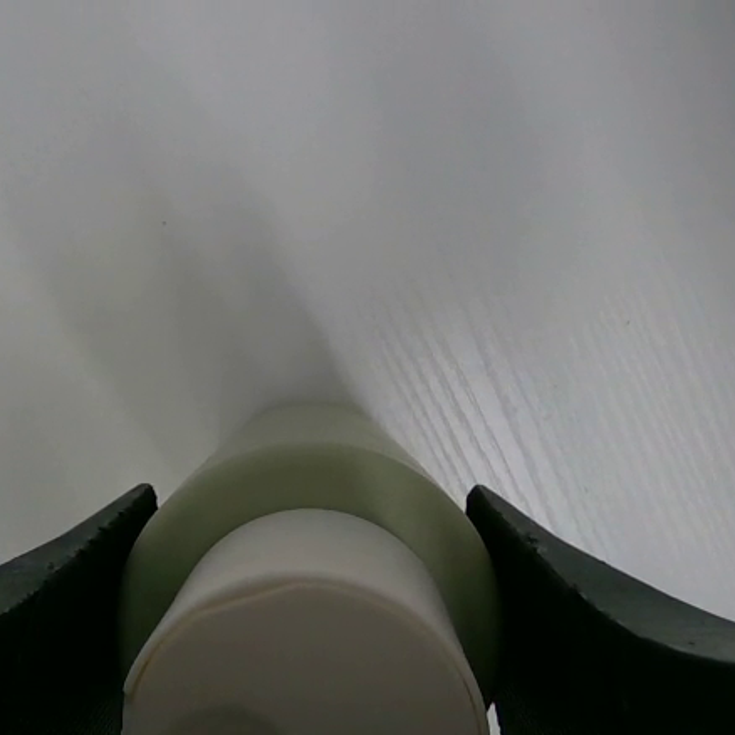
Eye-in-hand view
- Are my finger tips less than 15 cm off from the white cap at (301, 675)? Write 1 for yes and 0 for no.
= 1
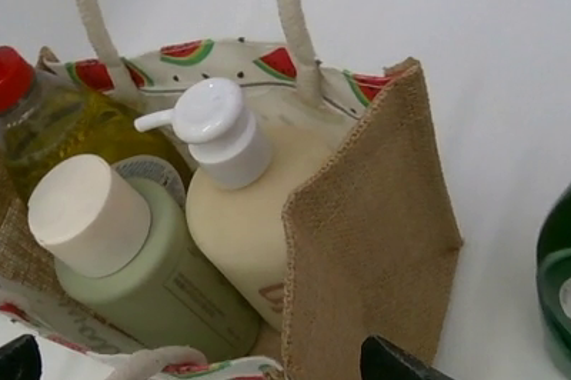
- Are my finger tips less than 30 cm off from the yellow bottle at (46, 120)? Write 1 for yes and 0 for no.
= 1
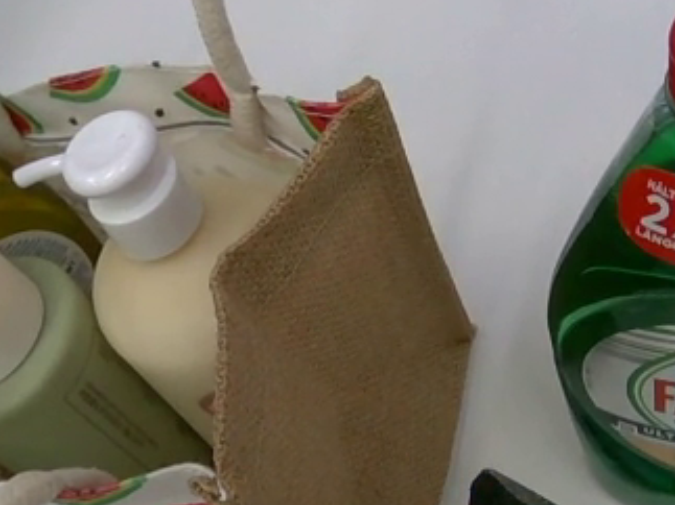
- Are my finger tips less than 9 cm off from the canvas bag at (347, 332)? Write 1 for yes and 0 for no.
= 0
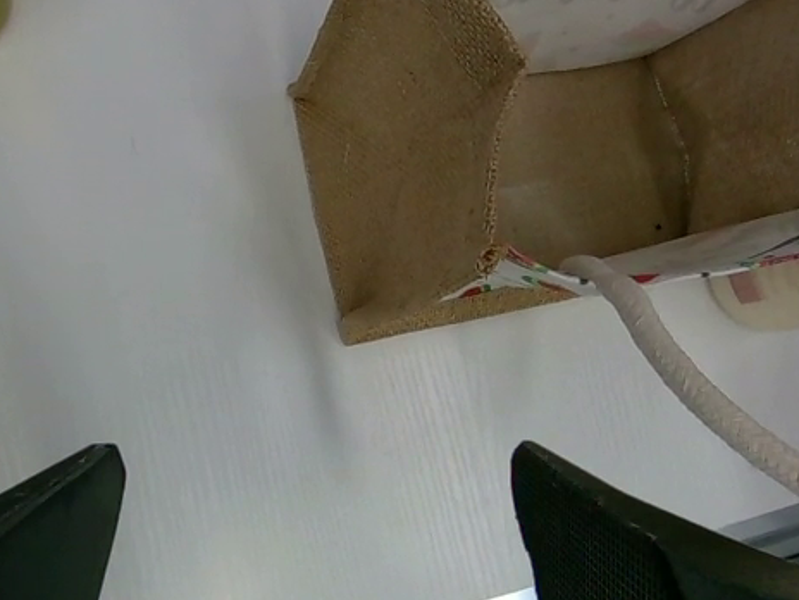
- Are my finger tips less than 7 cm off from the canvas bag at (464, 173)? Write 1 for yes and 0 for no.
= 0
